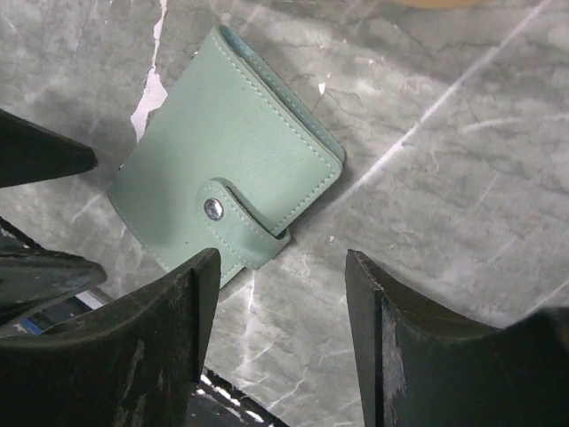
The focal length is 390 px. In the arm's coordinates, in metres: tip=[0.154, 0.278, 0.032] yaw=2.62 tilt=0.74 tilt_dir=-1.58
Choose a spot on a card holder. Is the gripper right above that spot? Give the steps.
Card holder: at (236, 159)
Where the gripper would land: (306, 242)
Offset right in the picture ≈ -0.024 m
Offset up in the picture ≈ 0.037 m
Picture right, in the arm's axes = (cos(yaw), sin(yaw)) = (cos(2.62), sin(2.62)) = (-0.867, 0.498)
Picture up, in the arm's axes = (-sin(yaw), cos(yaw)) = (-0.498, -0.867)
Move = offset right × picture right + offset up × picture up = -0.024 × (-0.867, 0.498) + 0.037 × (-0.498, -0.867) = (0.002, -0.044) m
New position = tip + move = (0.154, 0.278) + (0.002, -0.044) = (0.156, 0.234) m
Length of the move = √(0.002² + (-0.044)²) = 0.044 m
Lined up (within 0.02 m)? 0.044 ≥ 0.02, so no
